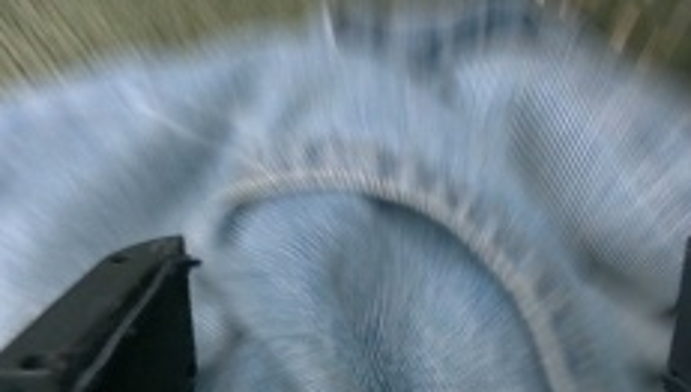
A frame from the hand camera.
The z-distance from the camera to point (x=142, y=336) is 7.9 centimeters.
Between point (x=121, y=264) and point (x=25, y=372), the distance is 2.7 centimeters.
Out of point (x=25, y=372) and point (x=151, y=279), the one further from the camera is point (x=151, y=279).
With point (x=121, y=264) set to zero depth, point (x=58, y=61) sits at 16.2 centimeters.
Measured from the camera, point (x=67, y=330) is 7.2 centimeters away.
